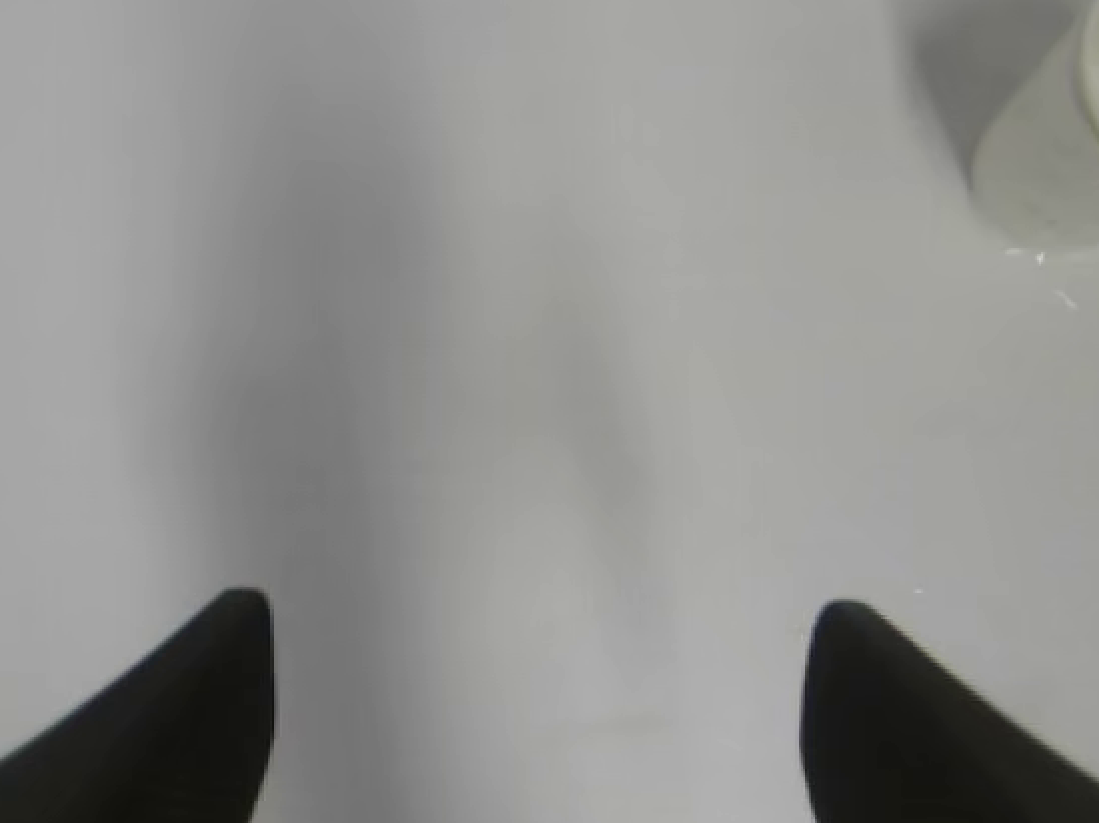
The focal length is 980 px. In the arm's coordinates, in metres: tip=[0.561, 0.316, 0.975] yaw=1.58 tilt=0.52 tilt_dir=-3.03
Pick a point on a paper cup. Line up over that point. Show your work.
Paper cup: pixel (1090, 118)
Spot straight below the gripper: (573, 574)
Offset right in the image: about 0.128 m
Offset up in the image: about 0.117 m
Image right, in the arm's axes = (cos(yaw), sin(yaw)) = (cos(1.58), sin(1.58)) = (-0.009, 1.000)
Image up, in the arm's axes = (-sin(yaw), cos(yaw)) = (-1.000, -0.009)
Move = offset right * image right + offset up * image up = 0.128 * (-0.009, 1.000) + 0.117 * (-1.000, -0.009) = (-0.118, 0.127) m
Goal = tip + move = (0.561, 0.316) + (-0.118, 0.127) = (0.443, 0.443) m
Distance to move = sqrt((-0.118)^2 + 0.127^2) = 0.173 m
Lined up to begin with (within 0.02 m)? 0.173 >= 0.02, so no
